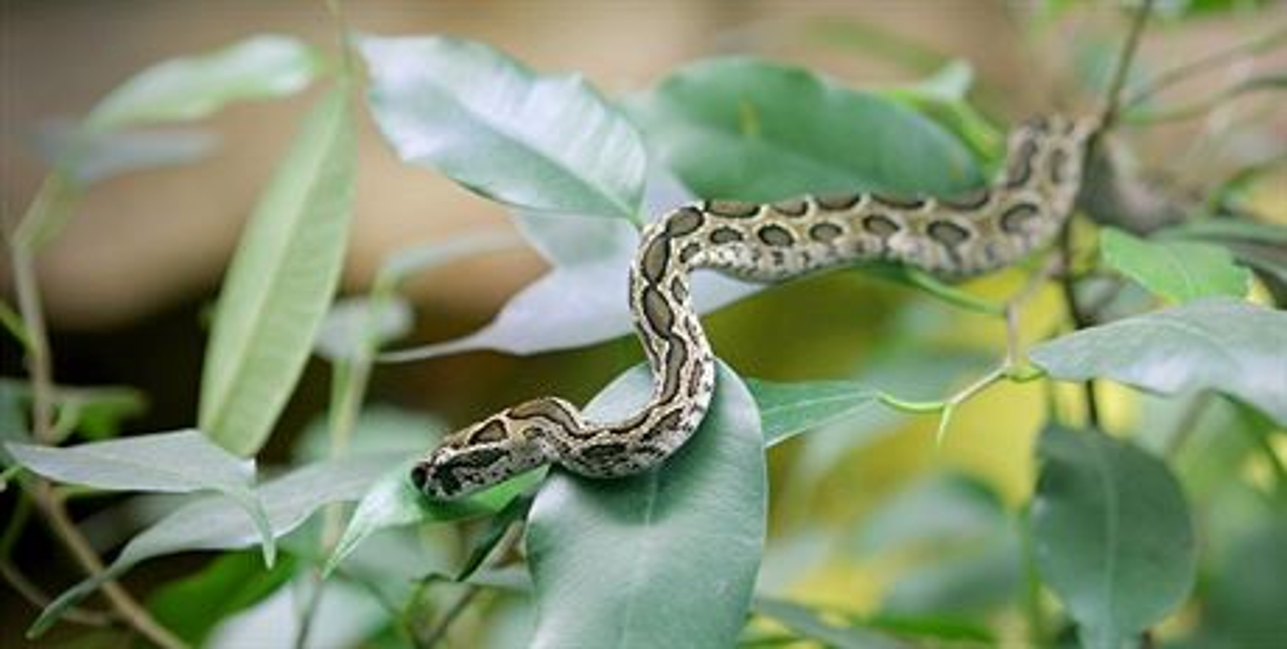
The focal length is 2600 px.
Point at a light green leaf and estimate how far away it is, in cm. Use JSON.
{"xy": [281, 281], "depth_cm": 68.9}
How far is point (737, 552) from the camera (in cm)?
52.7
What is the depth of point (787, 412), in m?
0.57
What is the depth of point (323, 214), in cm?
69.0
